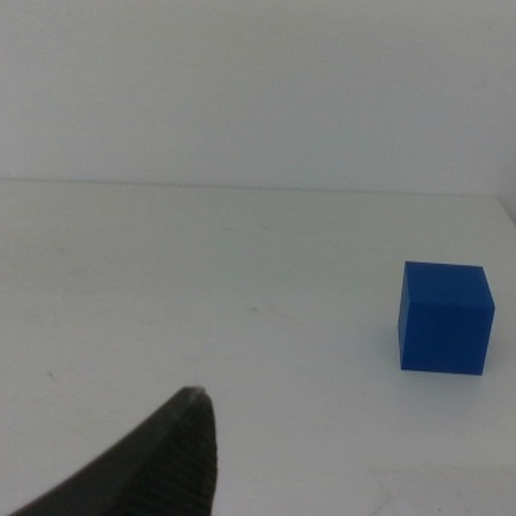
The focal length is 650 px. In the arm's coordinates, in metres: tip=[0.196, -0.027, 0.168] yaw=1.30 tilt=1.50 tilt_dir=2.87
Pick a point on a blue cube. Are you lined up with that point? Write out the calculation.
Blue cube: at (442, 316)
Where the gripper would land, going straight down: below the picture
Offset right in the picture ≈ 0.054 m
Offset up in the picture ≈ 0.231 m
Picture right, in the arm's axes = (cos(yaw), sin(yaw)) = (cos(1.30), sin(1.30)) = (0.267, 0.964)
Picture up, in the arm's axes = (-sin(yaw), cos(yaw)) = (-0.964, 0.267)
Move = offset right * picture right + offset up * picture up = 0.054 * (0.267, 0.964) + 0.231 * (-0.964, 0.267) = (-0.208, 0.114) m
New position = tip + move = (0.196, -0.027) + (-0.208, 0.114) = (-0.012, 0.087) m
Distance to move = sqrt((-0.208)^2 + 0.114^2) = 0.237 m
Lined up (within 0.02 m)? 0.237 >= 0.02, so no
